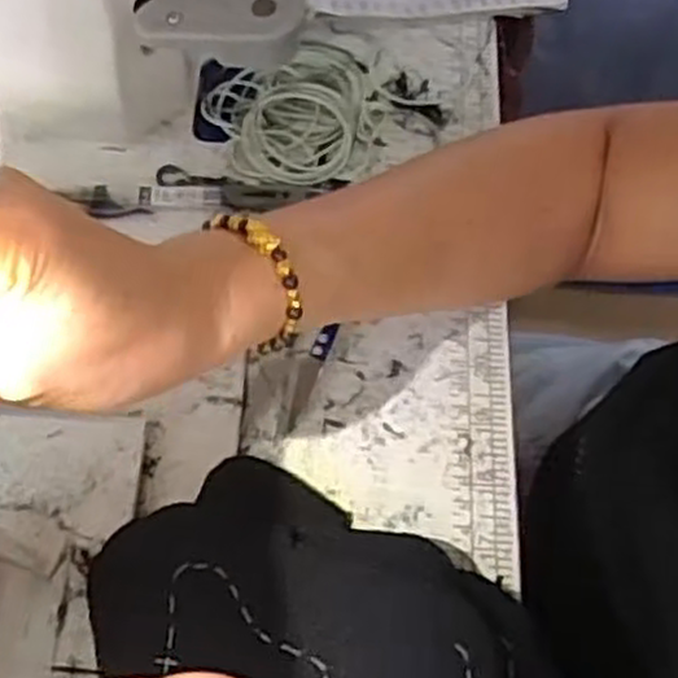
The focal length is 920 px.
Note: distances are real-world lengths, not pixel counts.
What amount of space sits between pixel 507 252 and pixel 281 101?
16.0 centimetres

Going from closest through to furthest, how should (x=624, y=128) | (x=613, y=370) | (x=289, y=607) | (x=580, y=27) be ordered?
(x=289, y=607) < (x=624, y=128) < (x=613, y=370) < (x=580, y=27)

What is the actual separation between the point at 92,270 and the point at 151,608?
0.526 ft

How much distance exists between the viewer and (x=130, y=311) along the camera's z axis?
24.7 centimetres

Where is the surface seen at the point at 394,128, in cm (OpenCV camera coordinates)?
(2.8, -10.6, 45.9)

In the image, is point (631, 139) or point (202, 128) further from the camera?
point (202, 128)

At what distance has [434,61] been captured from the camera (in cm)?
47.4

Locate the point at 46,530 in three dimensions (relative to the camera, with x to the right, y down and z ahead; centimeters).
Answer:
(-11.7, 7.6, 37.0)

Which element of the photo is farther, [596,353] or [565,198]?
[596,353]

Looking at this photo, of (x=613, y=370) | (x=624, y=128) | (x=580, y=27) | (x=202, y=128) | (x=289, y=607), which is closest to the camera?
(x=289, y=607)

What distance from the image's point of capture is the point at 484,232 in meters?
0.35

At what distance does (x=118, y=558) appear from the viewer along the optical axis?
0.35 meters

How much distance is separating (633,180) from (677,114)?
3.6cm

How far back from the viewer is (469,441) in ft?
1.31

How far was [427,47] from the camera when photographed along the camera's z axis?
1.565 feet

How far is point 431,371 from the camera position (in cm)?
41.3

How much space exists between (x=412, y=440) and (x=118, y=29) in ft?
0.72

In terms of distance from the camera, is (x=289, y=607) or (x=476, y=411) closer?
(x=289, y=607)

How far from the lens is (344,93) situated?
465 mm

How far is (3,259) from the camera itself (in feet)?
0.72

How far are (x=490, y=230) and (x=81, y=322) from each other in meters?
0.17

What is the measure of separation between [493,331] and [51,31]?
234 mm

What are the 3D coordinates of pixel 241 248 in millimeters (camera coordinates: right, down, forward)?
(-32, -29, 297)
